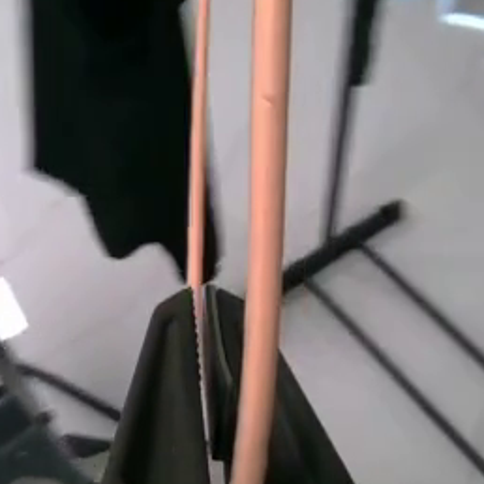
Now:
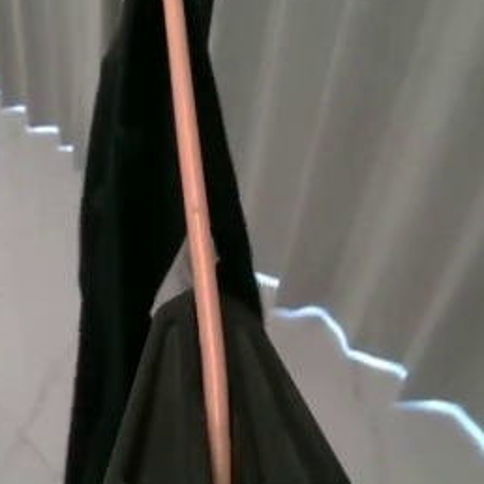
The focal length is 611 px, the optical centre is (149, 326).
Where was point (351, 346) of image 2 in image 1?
out of view
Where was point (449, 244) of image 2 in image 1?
out of view
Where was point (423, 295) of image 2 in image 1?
out of view
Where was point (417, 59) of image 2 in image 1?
out of view
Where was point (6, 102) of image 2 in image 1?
out of view
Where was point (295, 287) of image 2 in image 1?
out of view
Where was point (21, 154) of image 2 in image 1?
out of view
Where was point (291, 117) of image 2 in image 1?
out of view
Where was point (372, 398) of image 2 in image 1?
out of view
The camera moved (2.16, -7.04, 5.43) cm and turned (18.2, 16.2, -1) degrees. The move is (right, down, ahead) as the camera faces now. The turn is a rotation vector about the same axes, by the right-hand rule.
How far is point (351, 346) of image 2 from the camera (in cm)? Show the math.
Match in image 1: out of view, so can't triangulate
Depth by eye ≈ 156.4 cm
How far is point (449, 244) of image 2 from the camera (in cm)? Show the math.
Match in image 1: out of view, so can't triangulate
Depth by eye ≈ 126.6 cm
